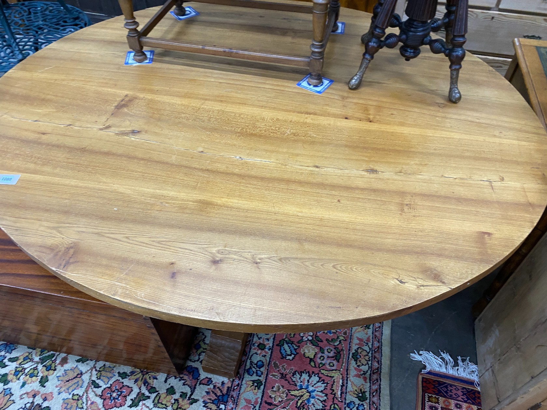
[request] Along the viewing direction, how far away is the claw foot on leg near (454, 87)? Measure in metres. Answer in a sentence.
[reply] Along the camera's viewing axis, the claw foot on leg near (454, 87) is 1.47 m out.
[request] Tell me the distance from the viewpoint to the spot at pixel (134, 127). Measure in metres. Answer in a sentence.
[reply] In camera coordinates, the spot at pixel (134, 127) has a depth of 1.38 m.
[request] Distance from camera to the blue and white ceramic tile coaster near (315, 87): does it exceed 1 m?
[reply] Yep
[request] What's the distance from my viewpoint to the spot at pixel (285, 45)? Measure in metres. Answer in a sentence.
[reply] In camera coordinates, the spot at pixel (285, 45) has a depth of 1.70 m.
